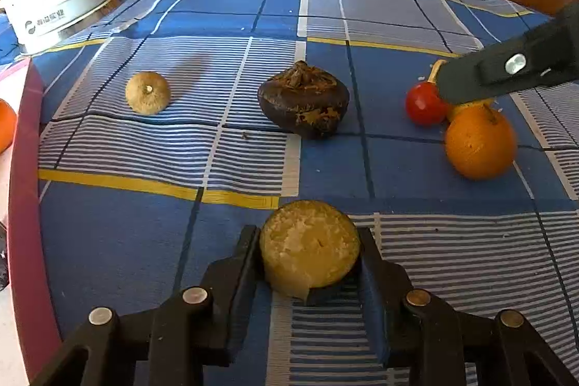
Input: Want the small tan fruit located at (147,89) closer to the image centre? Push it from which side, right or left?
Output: left
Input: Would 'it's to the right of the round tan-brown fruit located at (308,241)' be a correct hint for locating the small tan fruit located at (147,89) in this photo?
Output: no
